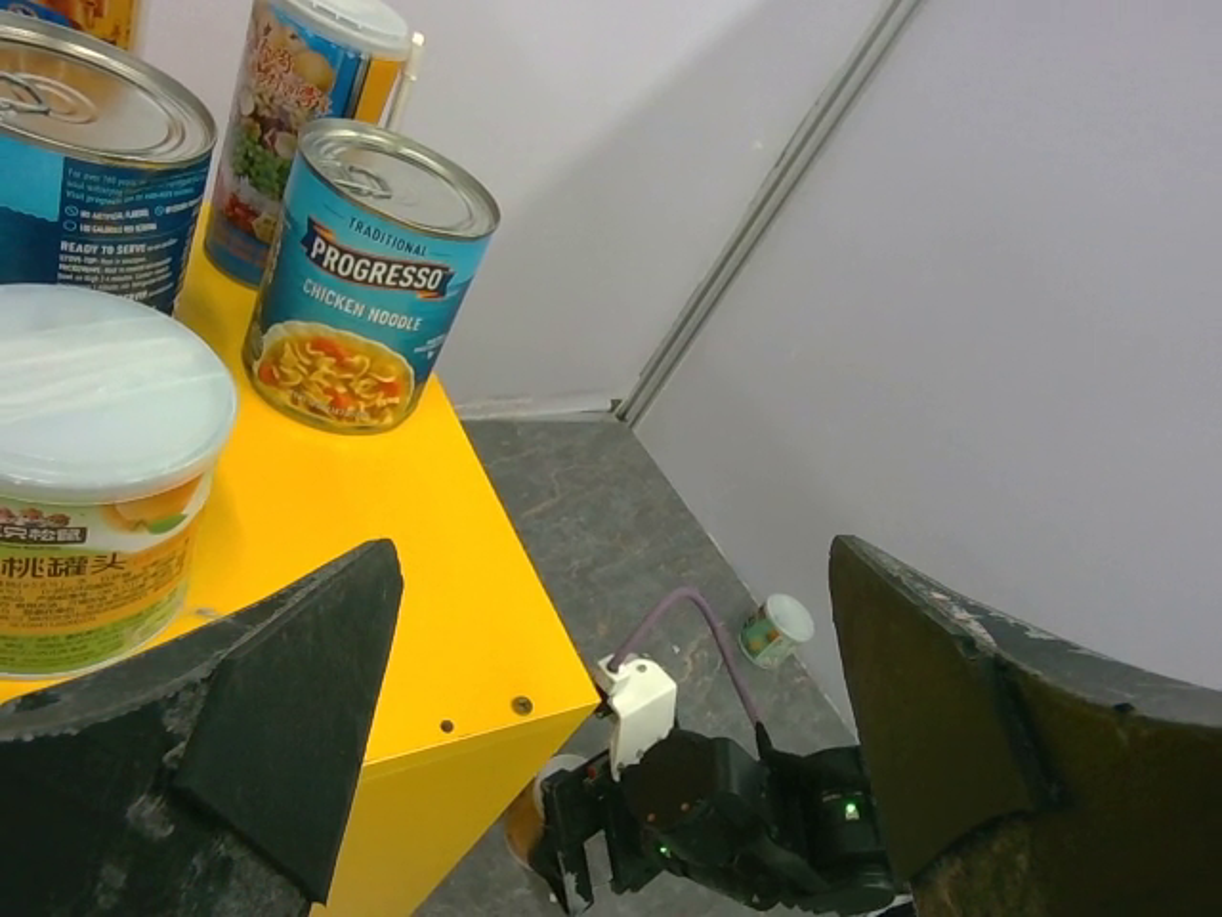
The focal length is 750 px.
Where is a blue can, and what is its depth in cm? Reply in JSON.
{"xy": [384, 230], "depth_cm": 28.1}
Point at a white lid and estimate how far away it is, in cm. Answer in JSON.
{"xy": [117, 400], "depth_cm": 18.7}
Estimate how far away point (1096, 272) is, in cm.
74.4
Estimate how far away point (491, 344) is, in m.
0.926
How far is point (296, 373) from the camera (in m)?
0.321
